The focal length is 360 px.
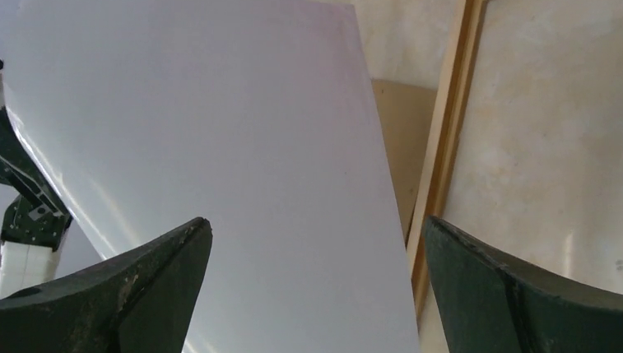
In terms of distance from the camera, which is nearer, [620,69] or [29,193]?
[620,69]

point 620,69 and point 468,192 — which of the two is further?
point 468,192

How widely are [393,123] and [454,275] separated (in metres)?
0.329

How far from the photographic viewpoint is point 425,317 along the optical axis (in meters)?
0.341

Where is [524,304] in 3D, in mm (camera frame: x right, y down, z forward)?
(46, 27, 74)

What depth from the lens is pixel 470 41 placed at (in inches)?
11.89

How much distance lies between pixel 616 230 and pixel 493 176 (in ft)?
0.308

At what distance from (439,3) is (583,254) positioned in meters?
0.272

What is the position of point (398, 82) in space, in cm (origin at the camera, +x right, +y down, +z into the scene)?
(10.4, -11.2, 41.9)

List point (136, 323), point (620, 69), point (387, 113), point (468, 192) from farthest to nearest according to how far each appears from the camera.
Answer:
point (387, 113)
point (468, 192)
point (620, 69)
point (136, 323)

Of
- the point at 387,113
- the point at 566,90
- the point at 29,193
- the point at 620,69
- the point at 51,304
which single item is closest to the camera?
the point at 51,304

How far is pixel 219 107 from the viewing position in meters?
0.277

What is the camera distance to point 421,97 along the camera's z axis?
376 mm

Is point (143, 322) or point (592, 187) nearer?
point (143, 322)

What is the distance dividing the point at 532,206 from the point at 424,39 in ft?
0.713

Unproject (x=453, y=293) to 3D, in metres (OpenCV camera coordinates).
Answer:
(0.046, 0.038, 0.113)

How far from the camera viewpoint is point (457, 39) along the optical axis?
305mm

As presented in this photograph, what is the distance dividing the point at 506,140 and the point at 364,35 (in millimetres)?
307

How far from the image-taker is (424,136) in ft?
1.204

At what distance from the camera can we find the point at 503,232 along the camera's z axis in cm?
26.7

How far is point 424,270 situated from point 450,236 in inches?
9.79

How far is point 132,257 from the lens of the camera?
100mm

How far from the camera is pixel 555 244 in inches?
8.98
